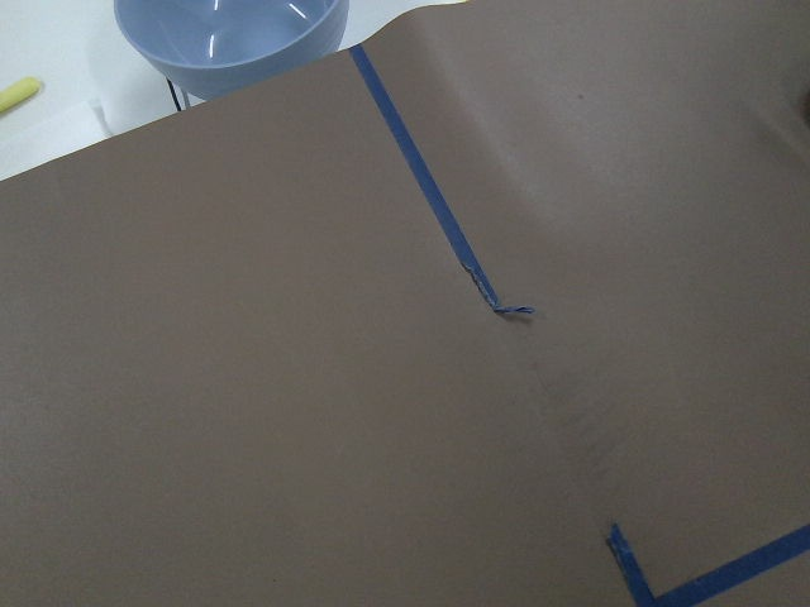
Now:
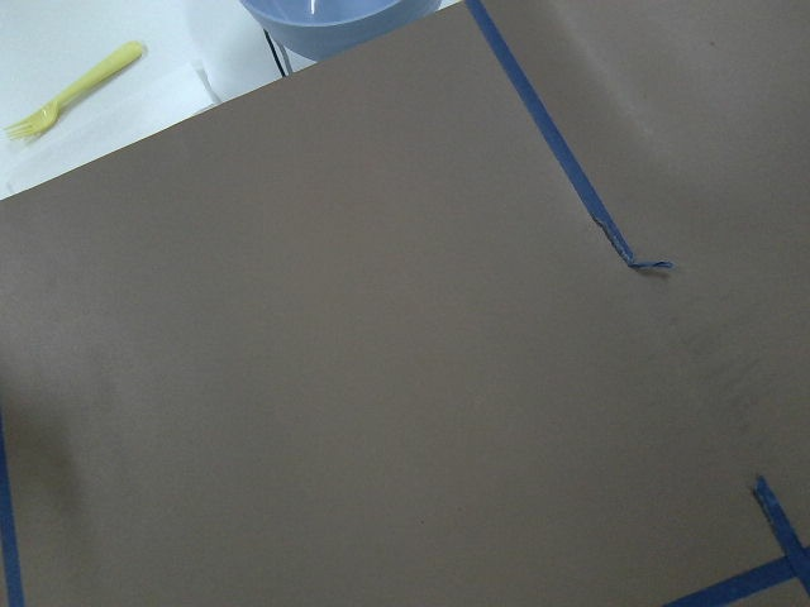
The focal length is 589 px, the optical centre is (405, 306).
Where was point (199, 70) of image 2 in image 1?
[96, 107]
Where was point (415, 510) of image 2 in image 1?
[268, 567]
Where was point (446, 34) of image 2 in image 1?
[330, 80]
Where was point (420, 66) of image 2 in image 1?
[303, 110]
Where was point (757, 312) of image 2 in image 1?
[615, 358]
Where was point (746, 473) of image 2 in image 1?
[600, 521]
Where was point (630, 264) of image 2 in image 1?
[495, 309]
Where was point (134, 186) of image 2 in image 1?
[2, 223]
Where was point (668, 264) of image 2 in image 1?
[530, 310]
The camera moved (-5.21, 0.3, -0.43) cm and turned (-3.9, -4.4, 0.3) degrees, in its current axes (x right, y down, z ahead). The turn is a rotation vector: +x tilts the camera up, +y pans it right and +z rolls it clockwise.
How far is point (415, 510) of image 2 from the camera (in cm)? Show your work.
In image 1: (268, 567)
Lens distortion: small
Corrected for the turn = (268, 567) rotated by (3.9, 4.4, -0.3) degrees = (319, 518)
Parallax in x = 319 - 415 = -96 px
Pixels from centre = 319 - 405 = -86 px
Depth = (focal length * move right - pixels from centre * move ahead) / parallax = (589 * (-5.21) - (-86) * (-0.43)) / (-96) = (-3068.69 - 36.98) / (-96) = -3105.67 / (-96) = 32.4 cm
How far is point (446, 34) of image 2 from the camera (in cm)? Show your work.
In image 1: (330, 80)
Lens distortion: small
Corrected for the turn = (330, 80) rotated by (3.9, 4.4, -0.3) degrees = (373, 35)
Parallax in x = 373 - 446 = -73 px
Pixels from centre = 373 - 405 = -32 px
Depth = (focal length * move right - pixels from centre * move ahead) / parallax = (589 * (-5.21) - (-32) * (-0.43)) / (-73) = (-3068.69 - 13.76) / (-73) = -3082.45 / (-73) = 42.2 cm
